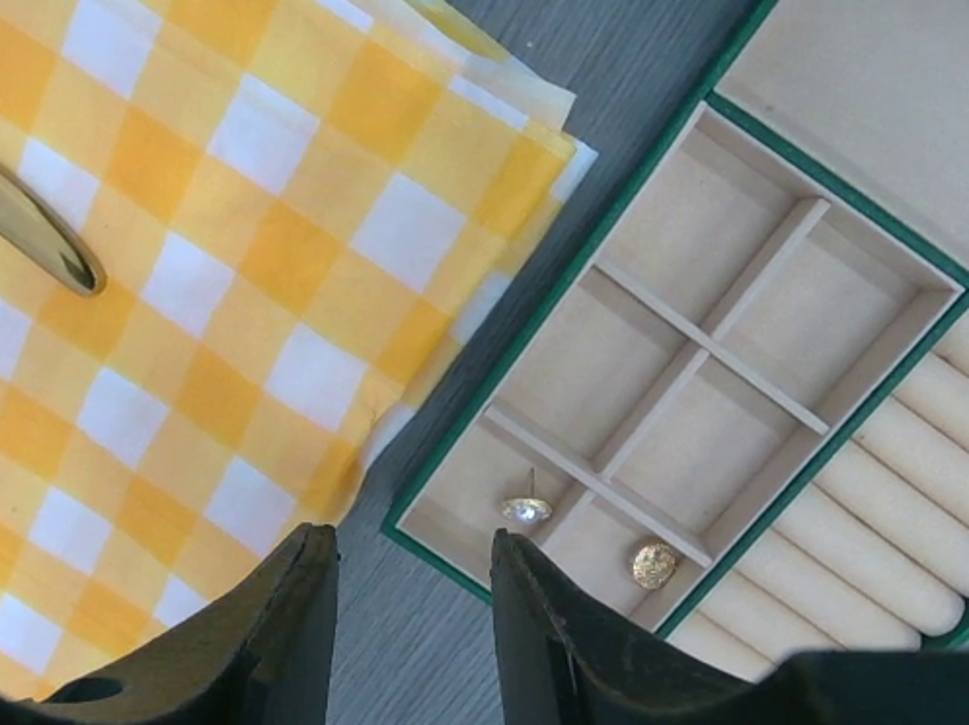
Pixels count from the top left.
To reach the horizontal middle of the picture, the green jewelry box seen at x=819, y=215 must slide left.
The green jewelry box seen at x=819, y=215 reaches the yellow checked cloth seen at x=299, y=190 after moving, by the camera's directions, 137 mm to the left, 15 mm up and 28 mm forward.
